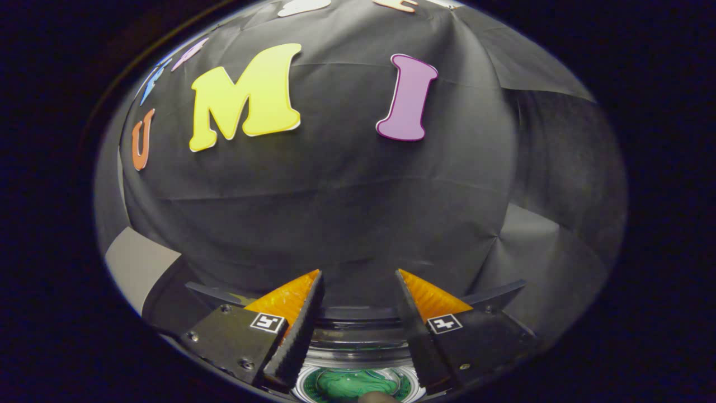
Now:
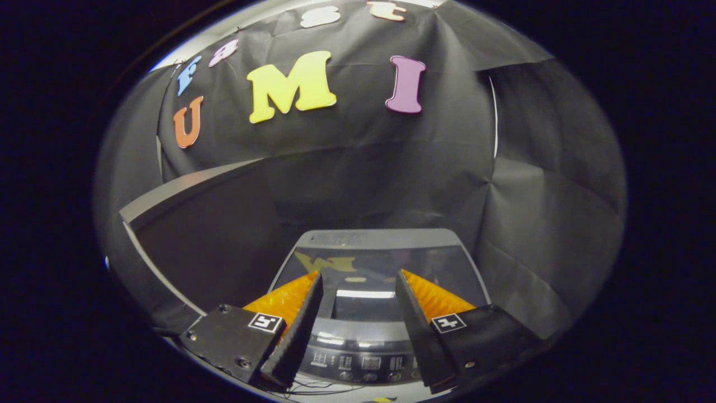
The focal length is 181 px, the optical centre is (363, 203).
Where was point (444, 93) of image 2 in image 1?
[458, 114]
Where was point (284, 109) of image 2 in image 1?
[228, 134]
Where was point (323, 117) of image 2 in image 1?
[283, 146]
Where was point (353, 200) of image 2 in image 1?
[326, 250]
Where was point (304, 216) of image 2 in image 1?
[269, 263]
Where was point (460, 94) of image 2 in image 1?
[480, 118]
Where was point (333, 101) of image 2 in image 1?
[296, 122]
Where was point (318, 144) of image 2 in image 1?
[276, 185]
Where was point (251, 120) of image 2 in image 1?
[191, 147]
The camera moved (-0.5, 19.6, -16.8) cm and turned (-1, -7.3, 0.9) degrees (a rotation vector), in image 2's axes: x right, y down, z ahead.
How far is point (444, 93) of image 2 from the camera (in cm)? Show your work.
Match in image 1: (458, 114)
Lens distortion: too large to triangulate
Estimated depth ≈ 52.8 cm
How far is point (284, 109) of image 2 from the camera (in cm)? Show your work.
Match in image 1: (228, 134)
Lens distortion: too large to triangulate
Estimated depth ≈ 53.6 cm
